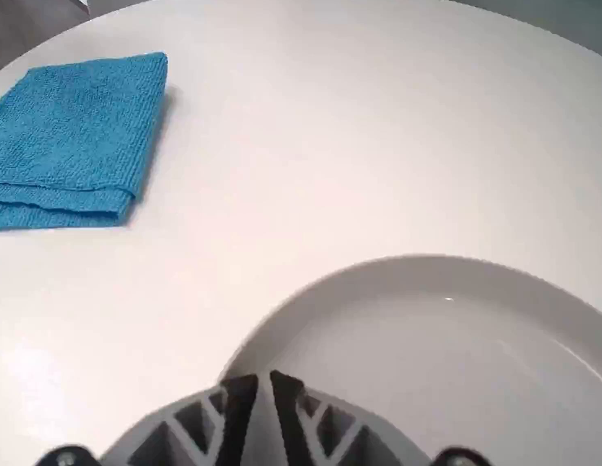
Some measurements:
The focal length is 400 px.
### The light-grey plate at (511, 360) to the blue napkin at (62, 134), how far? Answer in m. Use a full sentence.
A string stretched from the light-grey plate at (511, 360) to the blue napkin at (62, 134) would measure 0.259m.

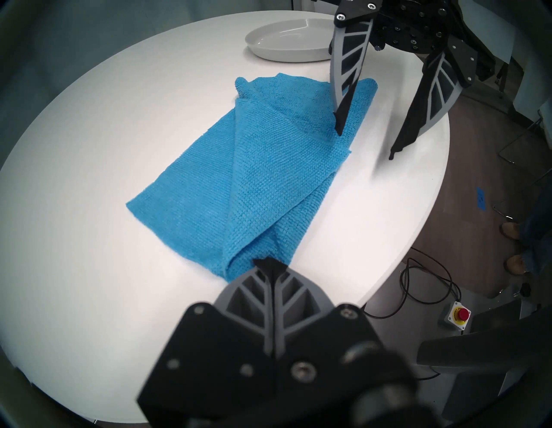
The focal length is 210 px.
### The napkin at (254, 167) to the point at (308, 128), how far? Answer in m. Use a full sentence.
A string stretched from the napkin at (254, 167) to the point at (308, 128) would measure 0.065m.

